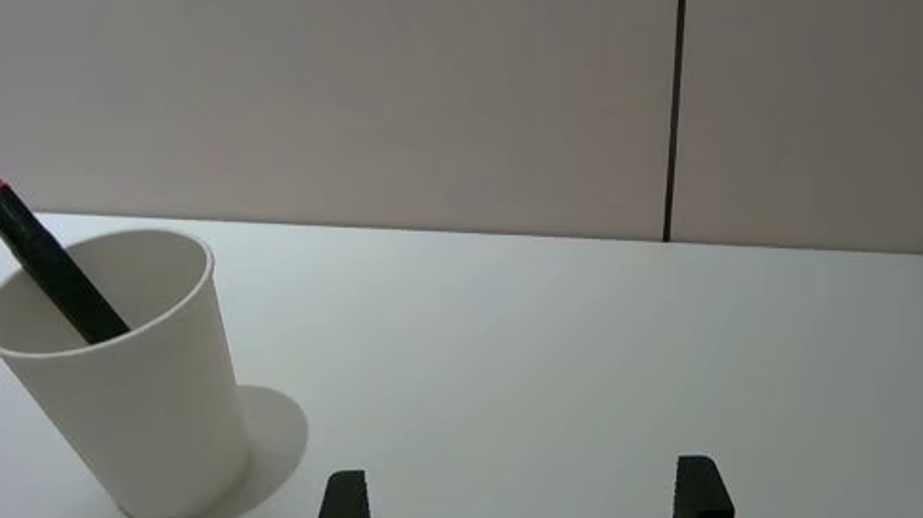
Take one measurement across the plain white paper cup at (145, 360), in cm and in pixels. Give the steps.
True size ≈ 7.8 cm
Edges: (61, 432), (216, 301)
Size in the image = √((216 − 61)² + (432 − 301)²) = 203 px
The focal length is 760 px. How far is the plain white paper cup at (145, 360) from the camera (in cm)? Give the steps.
Depth = focal length × true size / size in the image = 760 × 7.8 / 203 = 29.2 cm
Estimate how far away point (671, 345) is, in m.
0.422
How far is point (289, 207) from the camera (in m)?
0.542
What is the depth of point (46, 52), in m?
0.498
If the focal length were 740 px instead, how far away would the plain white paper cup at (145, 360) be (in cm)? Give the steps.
Depth = focal length × true size / size in the image = 740 × 7.8 / 203 = 28.4 cm
